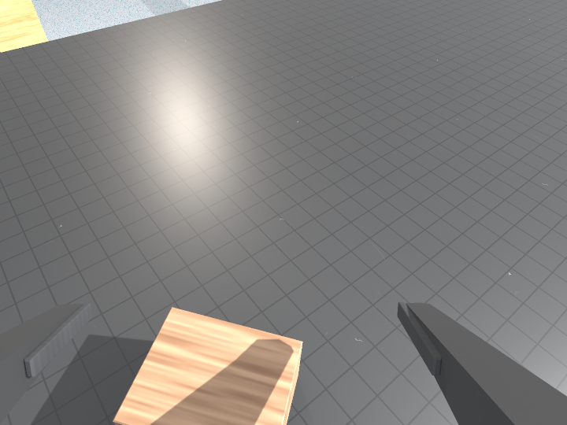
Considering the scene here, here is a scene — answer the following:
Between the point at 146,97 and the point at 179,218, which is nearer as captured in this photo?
the point at 179,218

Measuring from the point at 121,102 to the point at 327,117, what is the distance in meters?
0.146

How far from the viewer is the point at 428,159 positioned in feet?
0.800

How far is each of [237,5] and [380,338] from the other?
0.380 m

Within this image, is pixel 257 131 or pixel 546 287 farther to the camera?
pixel 257 131

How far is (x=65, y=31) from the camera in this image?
215.0 centimetres

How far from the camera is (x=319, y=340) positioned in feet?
0.528

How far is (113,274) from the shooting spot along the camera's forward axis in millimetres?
180

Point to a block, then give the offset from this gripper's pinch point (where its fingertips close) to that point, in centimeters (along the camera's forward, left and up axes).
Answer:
[213,375], offset (1.4, 1.1, -2.4)

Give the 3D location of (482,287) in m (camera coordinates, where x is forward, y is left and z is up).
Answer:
(0.180, -0.091, -0.035)

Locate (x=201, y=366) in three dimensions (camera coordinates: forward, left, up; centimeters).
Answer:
(12.2, 2.6, -4.8)

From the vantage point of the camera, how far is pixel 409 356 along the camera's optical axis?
0.516 feet

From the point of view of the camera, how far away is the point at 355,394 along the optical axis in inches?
5.77

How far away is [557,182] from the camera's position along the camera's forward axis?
23.2cm

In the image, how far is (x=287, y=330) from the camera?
0.536 feet

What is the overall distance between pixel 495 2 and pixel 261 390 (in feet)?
1.624

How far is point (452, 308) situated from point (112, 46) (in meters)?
0.336

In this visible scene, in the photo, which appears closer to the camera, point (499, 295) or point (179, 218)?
point (499, 295)
